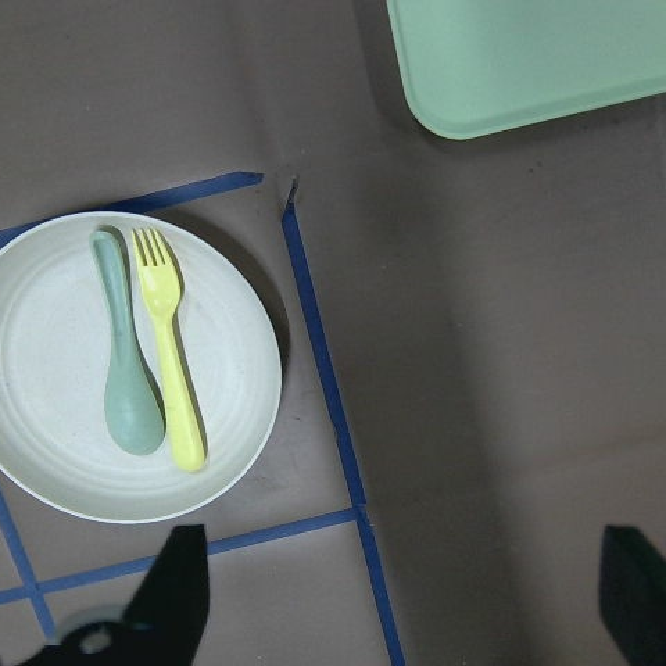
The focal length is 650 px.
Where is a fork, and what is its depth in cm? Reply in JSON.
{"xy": [158, 278], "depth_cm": 40.4}
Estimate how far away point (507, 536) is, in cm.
46.8
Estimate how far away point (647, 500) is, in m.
0.466
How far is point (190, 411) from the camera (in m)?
0.424
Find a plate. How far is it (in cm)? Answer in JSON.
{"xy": [32, 336], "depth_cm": 41.9}
